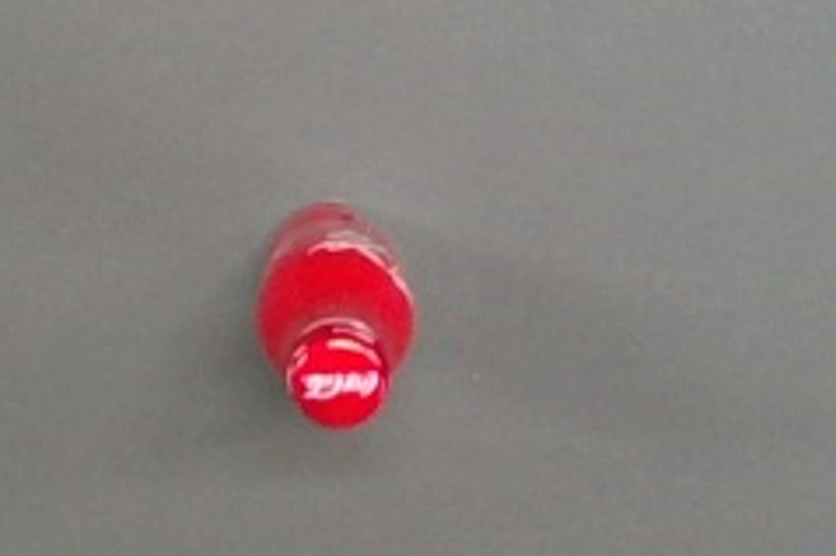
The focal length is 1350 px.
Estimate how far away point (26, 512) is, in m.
0.574
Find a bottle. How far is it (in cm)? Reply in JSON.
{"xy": [334, 316], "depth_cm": 39.5}
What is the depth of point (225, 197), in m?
0.546
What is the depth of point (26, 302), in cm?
55.7
